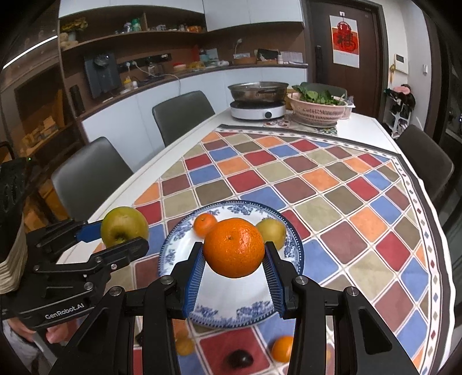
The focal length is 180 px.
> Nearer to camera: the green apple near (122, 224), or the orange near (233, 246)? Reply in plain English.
Looking at the green apple near (122, 224) and the orange near (233, 246), the camera sits closer to the orange.
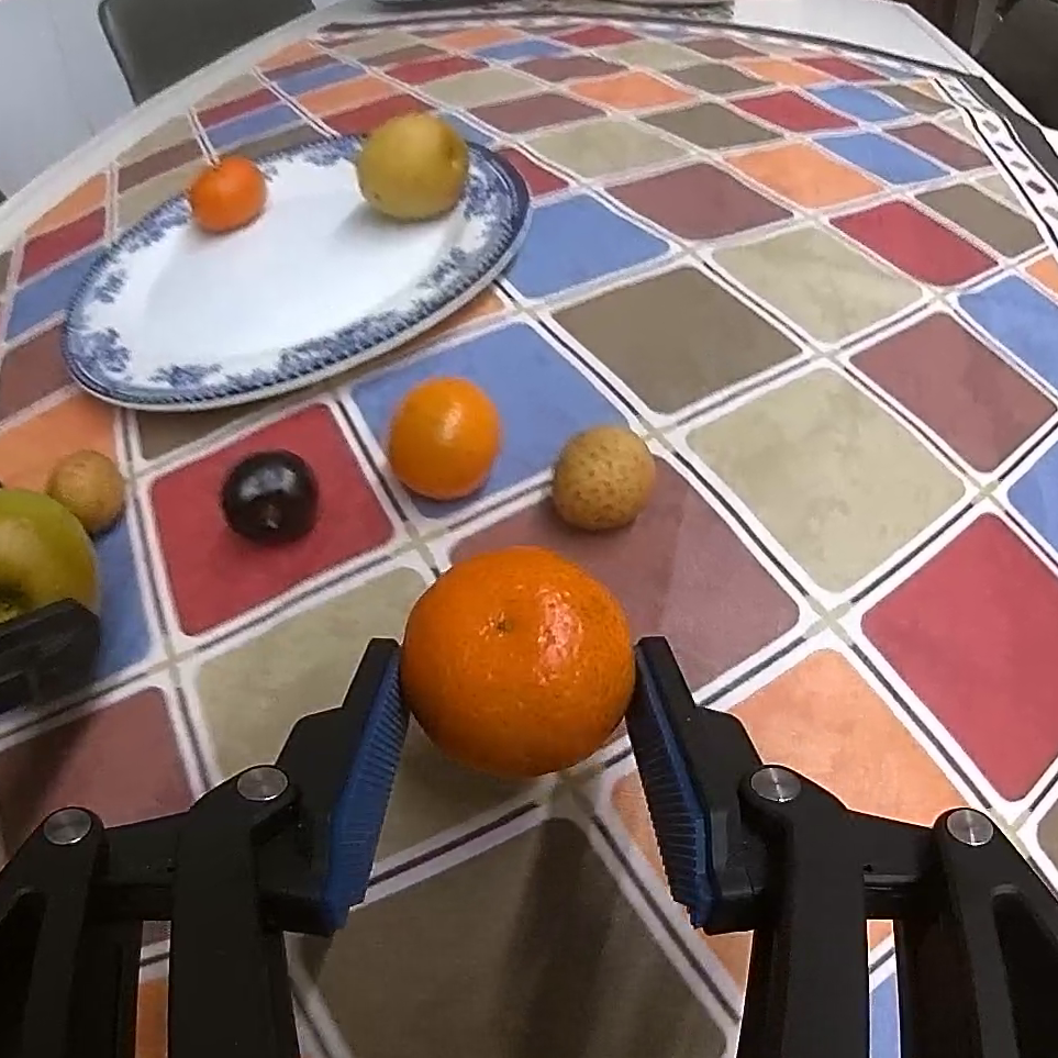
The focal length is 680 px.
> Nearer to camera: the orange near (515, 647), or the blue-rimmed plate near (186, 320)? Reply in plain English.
Looking at the orange near (515, 647) and the blue-rimmed plate near (186, 320), the camera sits closer to the orange.
